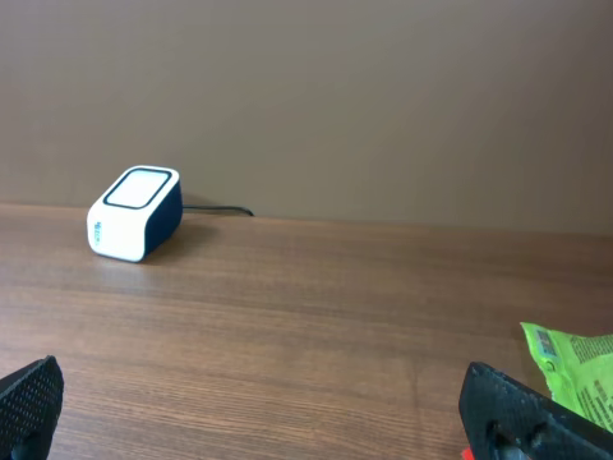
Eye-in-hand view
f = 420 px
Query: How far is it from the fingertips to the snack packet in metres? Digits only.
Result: 0.369
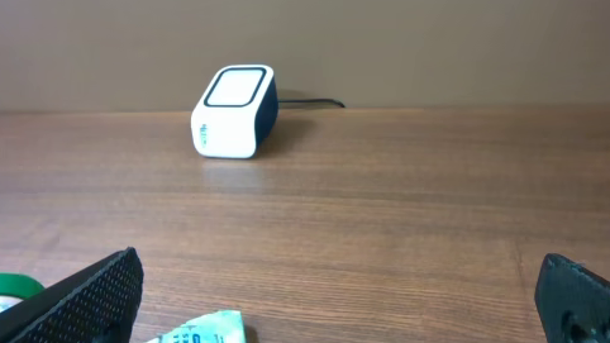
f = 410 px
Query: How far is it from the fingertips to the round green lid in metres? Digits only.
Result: 0.295
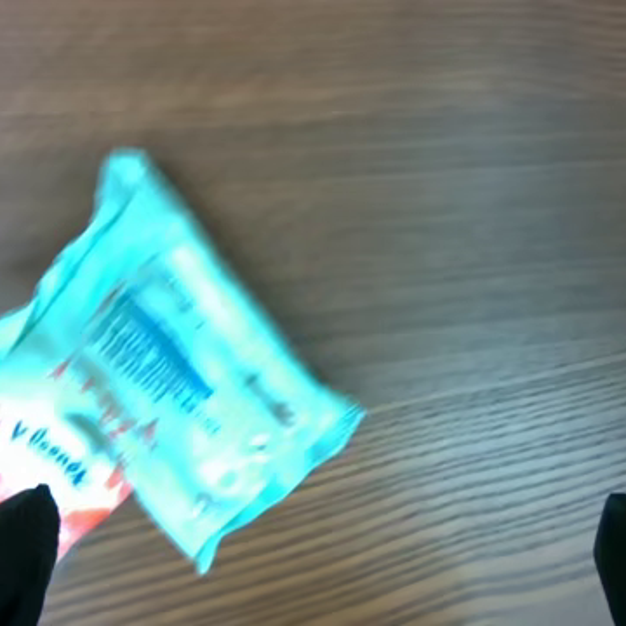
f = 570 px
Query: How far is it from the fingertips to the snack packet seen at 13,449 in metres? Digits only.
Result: 0.119
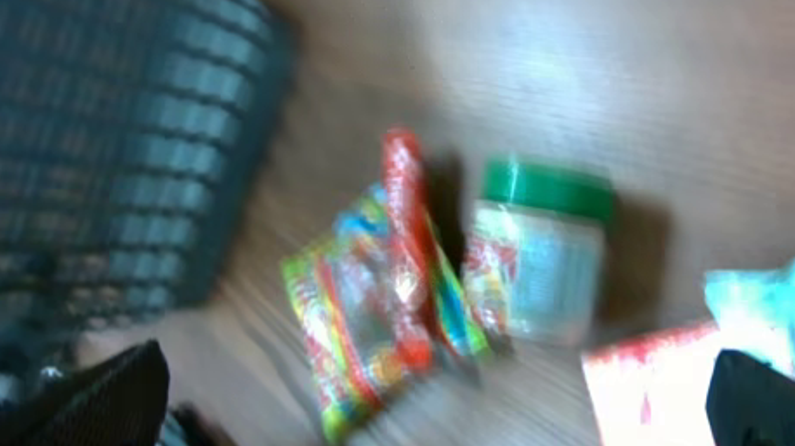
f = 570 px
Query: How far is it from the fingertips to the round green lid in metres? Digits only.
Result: 0.184
